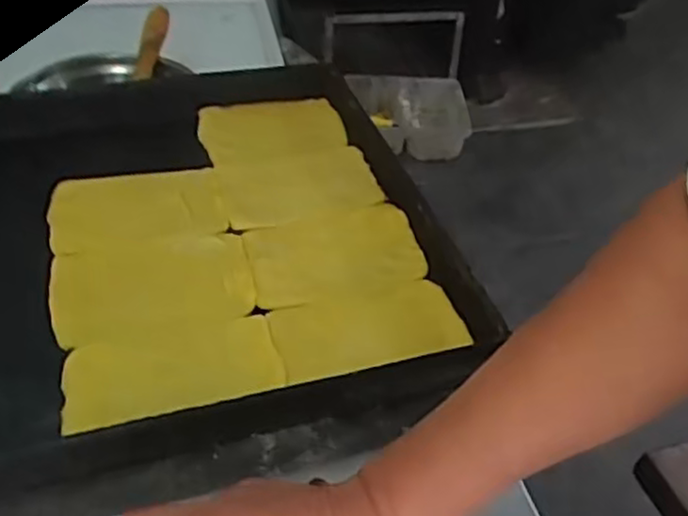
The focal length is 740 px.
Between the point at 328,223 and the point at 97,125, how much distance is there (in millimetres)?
274

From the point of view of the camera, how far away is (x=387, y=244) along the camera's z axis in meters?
0.613

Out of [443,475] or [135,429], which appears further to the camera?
[135,429]

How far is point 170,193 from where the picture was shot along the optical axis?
62.5cm

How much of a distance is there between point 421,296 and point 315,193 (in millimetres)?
142

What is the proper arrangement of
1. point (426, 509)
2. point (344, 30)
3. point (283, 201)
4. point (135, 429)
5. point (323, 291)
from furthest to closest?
1. point (344, 30)
2. point (283, 201)
3. point (323, 291)
4. point (135, 429)
5. point (426, 509)

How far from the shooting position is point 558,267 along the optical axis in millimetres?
1805

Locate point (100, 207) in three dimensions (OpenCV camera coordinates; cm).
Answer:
(-20.4, -4.2, 61.6)

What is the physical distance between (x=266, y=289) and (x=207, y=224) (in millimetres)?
85

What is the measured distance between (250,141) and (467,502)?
41.5 cm

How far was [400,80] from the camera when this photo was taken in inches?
84.96

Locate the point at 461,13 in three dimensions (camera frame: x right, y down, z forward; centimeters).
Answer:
(34.4, -71.4, 215.2)

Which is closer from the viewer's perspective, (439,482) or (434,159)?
(439,482)

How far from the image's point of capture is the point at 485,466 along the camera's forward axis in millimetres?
363

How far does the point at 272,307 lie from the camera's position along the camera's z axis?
55.5cm

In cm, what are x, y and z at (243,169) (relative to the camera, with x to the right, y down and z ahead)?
(-9.1, -8.0, 66.3)

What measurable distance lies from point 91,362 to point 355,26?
1.739m

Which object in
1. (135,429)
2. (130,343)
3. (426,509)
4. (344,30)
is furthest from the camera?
(344,30)

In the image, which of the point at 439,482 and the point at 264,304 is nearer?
the point at 439,482

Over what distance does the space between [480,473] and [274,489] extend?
0.107 meters

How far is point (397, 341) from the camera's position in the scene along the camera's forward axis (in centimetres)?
54.6

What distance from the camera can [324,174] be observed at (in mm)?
671

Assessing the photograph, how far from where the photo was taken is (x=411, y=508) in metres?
0.356
